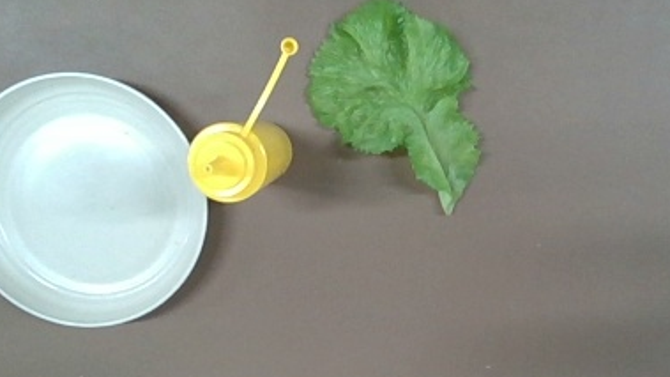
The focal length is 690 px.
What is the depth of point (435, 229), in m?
0.56
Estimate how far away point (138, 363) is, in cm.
57.7
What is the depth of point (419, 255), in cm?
56.0
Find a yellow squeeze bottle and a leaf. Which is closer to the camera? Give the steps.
Yellow squeeze bottle: pixel (236, 161), depth ≈ 40.1 cm
Leaf: pixel (389, 73), depth ≈ 51.8 cm
Compare the depths: 40.1 < 51.8
Closer: yellow squeeze bottle
